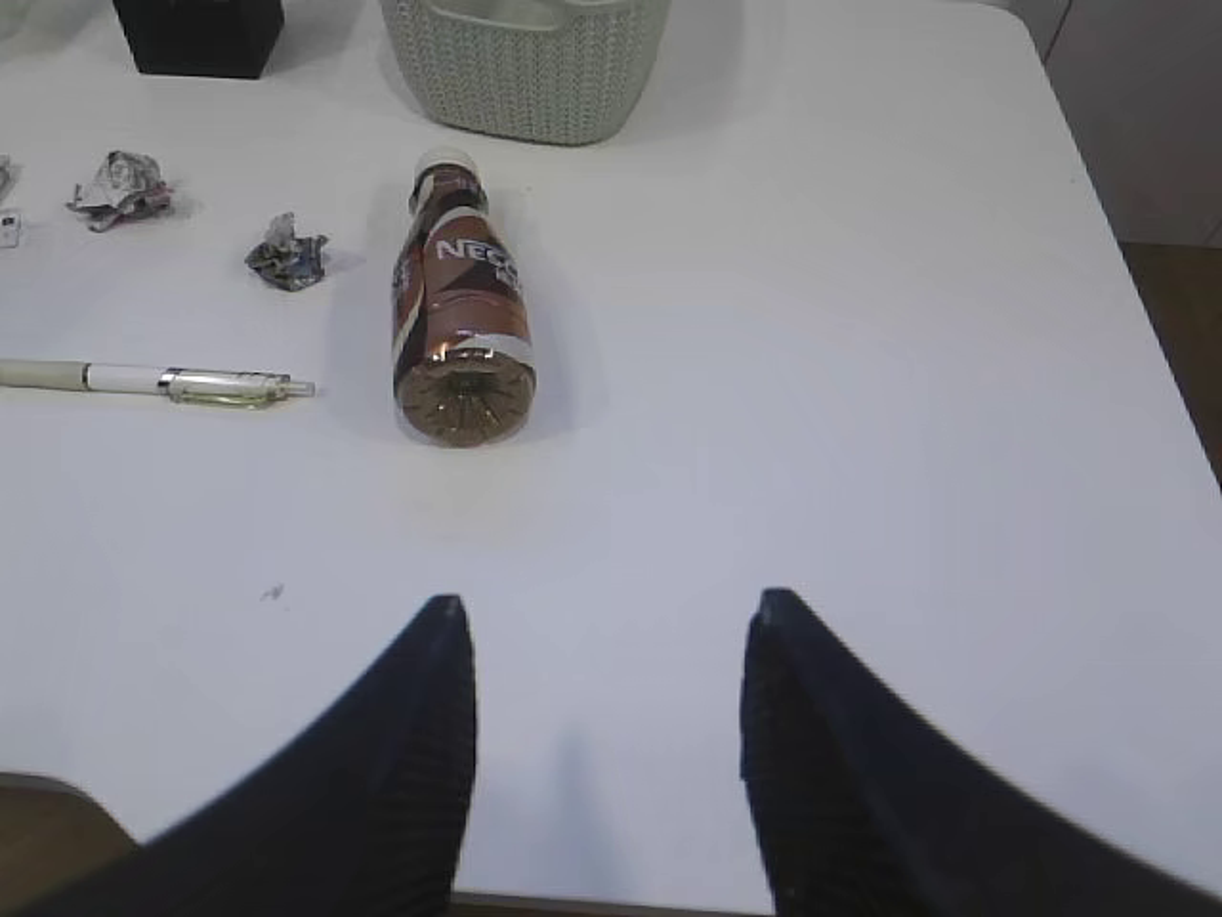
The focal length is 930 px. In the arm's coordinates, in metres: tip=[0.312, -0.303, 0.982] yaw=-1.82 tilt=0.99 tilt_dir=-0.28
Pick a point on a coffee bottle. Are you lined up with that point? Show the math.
Coffee bottle: at (464, 367)
Spot straight below the gripper: (562, 857)
Error right in the picture ≈ -0.040 m
Error up in the picture ≈ 0.171 m
Picture right, in the arm's axes = (cos(yaw), sin(yaw)) = (cos(-1.82), sin(-1.82)) = (-0.247, -0.969)
Picture up, in the arm's axes = (-sin(yaw), cos(yaw)) = (0.969, -0.247)
Move = error right × picture right + error up × picture up = -0.040 × (-0.247, -0.969) + 0.171 × (0.969, -0.247) = (0.176, -0.003) m
Goal = tip + move = (0.312, -0.303) + (0.176, -0.003) = (0.488, -0.306) m
Distance to move = √(0.176² + (-0.003)²) = 0.176 m
Lined up (within 0.02 m)? 0.176 ≥ 0.02, so no
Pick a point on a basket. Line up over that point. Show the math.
Basket: at (545, 71)
Spot straight below the gripper: (562, 857)
Error right in the picture ≈ -0.013 m
Error up in the picture ≈ 0.374 m
Picture right, in the arm's axes = (cos(yaw), sin(yaw)) = (cos(-1.82), sin(-1.82)) = (-0.247, -0.969)
Picture up, in the arm's axes = (-sin(yaw), cos(yaw)) = (0.969, -0.247)
Move = error right × picture right + error up × picture up = -0.013 × (-0.247, -0.969) + 0.374 × (0.969, -0.247) = (0.366, -0.080) m
Goal = tip + move = (0.312, -0.303) + (0.366, -0.080) = (0.678, -0.383) m
Distance to move = √(0.366² + (-0.080)²) = 0.375 m
Already lined up (within 0.02 m)? 0.375 ≥ 0.02, so no
